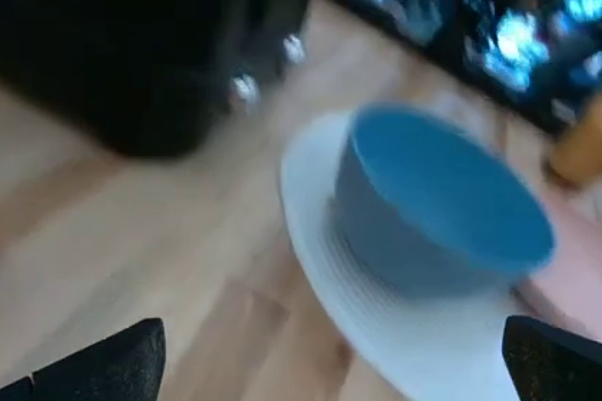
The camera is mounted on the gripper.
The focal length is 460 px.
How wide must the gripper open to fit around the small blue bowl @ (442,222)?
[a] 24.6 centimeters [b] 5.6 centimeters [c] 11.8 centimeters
c
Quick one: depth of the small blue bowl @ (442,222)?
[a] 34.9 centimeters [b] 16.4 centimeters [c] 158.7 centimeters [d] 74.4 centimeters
a
